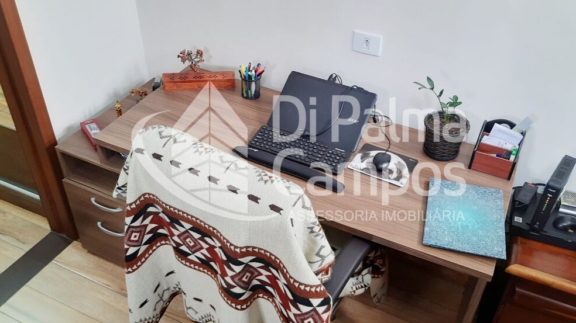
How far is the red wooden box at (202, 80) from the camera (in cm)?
233.1
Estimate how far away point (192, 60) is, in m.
2.342
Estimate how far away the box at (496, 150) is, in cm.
192.1
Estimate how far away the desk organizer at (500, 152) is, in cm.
192.1
